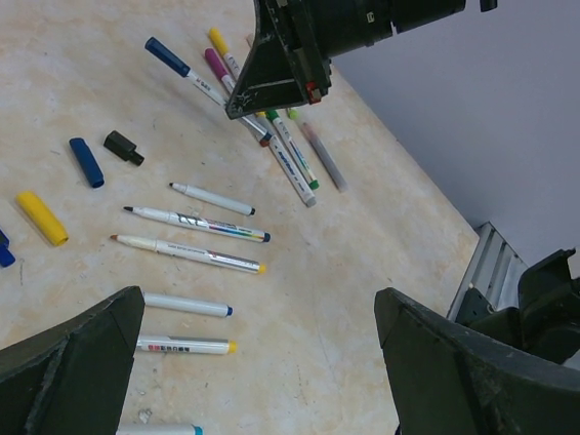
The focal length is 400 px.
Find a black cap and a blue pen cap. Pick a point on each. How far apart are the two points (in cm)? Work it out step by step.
Black cap: pixel (116, 143), depth ≈ 33.0 cm
Blue pen cap: pixel (82, 153), depth ≈ 31.0 cm
Gap in the image plane ≈ 2.3 cm
Depth gap = 33.0 − 31.0 = 2.0 cm
Distance = √(gap in the image plane² + depth gap²) = √(2.3² + 2.0²) = 3.0 cm
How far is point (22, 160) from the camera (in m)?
0.290
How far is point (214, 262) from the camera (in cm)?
33.3
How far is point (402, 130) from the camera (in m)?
0.712
